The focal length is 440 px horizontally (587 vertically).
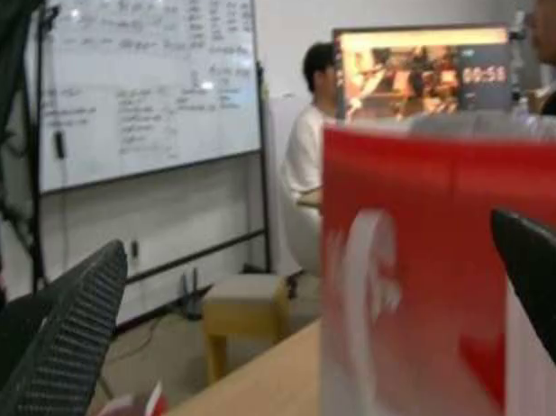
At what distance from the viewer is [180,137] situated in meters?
2.623

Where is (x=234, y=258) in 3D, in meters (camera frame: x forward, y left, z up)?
(3.263, 0.329, -0.283)

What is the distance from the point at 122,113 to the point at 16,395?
2.437 metres

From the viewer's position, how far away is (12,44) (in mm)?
952

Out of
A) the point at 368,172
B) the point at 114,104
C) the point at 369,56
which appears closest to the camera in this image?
the point at 368,172

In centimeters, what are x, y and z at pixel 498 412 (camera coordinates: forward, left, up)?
(24.2, -12.0, -8.4)

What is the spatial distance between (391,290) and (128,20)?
234.9cm

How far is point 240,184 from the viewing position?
10.745ft

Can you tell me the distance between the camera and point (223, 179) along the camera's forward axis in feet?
10.310

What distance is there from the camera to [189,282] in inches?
118.57

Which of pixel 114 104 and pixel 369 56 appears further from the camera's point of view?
pixel 114 104

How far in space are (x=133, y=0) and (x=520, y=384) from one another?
2475 millimetres

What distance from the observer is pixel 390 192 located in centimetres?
28.6

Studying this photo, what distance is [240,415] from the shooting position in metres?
0.580

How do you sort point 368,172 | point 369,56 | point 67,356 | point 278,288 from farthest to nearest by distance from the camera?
1. point 278,288
2. point 369,56
3. point 368,172
4. point 67,356

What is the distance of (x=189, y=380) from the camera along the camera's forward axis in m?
2.233

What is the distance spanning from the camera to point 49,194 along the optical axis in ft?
6.962

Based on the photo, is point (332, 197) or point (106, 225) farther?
point (106, 225)

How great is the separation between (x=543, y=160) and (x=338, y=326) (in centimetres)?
18.6

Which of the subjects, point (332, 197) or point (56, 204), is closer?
point (332, 197)

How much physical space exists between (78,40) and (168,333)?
53.25 inches

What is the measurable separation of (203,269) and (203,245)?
12.8 centimetres

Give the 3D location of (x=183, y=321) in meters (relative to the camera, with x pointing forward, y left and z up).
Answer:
(2.820, 0.615, -0.550)
